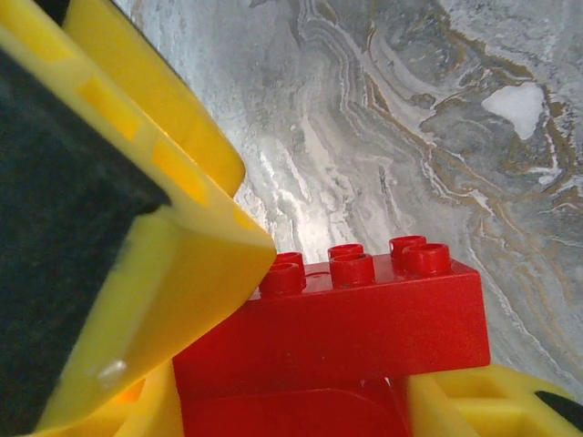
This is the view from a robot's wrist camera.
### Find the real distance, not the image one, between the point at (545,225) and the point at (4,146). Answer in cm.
That's roughly 14.7 cm.

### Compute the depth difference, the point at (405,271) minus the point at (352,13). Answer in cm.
My estimate is -8.7 cm.

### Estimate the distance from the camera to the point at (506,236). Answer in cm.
Approximately 12.7 cm.

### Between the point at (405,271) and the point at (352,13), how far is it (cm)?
I get 13.7 cm.

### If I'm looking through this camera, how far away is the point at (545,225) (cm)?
Depth: 12.3 cm.

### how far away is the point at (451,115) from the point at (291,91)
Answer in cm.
I'd say 7.1 cm.

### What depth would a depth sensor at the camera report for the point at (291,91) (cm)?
It's roughly 16.7 cm from the lens.

